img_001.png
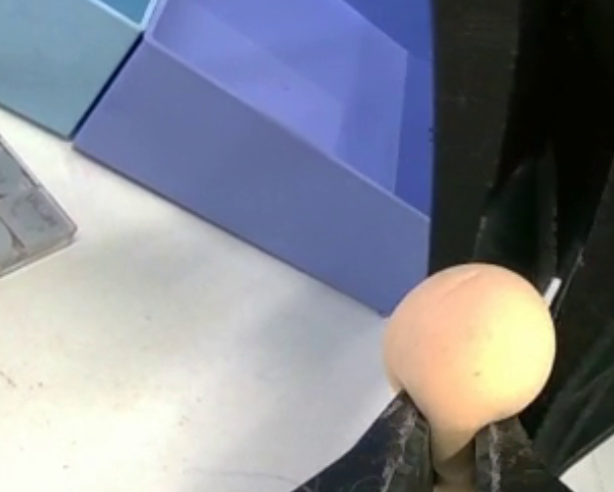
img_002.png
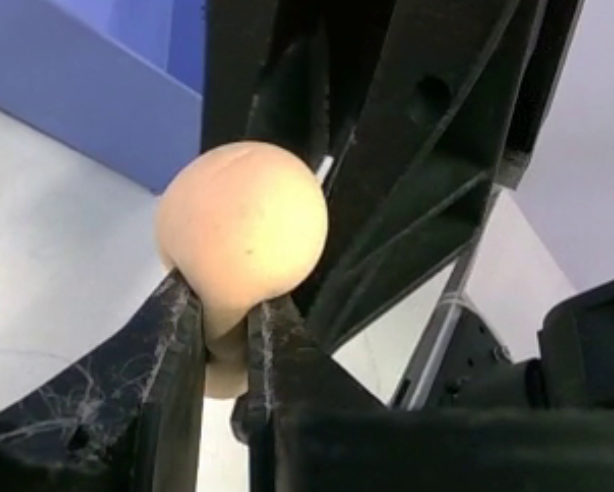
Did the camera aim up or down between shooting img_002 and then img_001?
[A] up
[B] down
A
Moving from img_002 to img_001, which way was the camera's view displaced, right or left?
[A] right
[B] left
B
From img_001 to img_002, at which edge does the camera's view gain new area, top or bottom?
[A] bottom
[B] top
A
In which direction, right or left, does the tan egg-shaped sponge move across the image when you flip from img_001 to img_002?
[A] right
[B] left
B
